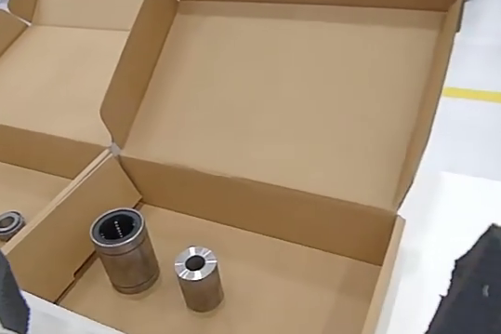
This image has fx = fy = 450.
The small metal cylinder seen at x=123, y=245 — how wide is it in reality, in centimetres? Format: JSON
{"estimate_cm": 4.7}
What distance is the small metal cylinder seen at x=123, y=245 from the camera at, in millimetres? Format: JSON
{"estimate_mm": 399}
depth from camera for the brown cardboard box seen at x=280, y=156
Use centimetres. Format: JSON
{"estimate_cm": 44.0}
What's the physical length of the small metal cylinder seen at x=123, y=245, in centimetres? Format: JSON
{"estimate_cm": 8.4}
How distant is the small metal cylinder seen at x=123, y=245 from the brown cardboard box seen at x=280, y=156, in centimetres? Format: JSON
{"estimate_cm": 17.2}
